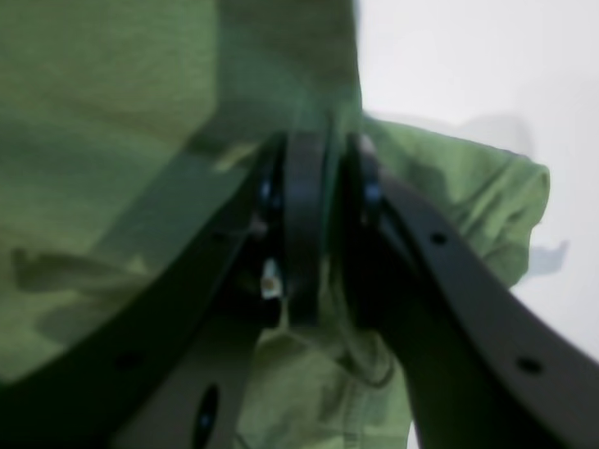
* **point [483, 282] vs the t-shirt @ [5, 71] farther:** The t-shirt @ [5, 71]
* **point [75, 180] range from camera:** 12.9 centimeters
* **which farther point [63, 228] vs point [32, 10]:** Point [63, 228]
* **line length the t-shirt @ [5, 71] to point [32, 10]:** 1.7 centimeters
* **further back: point [185, 159] or point [56, 307]:** Point [56, 307]
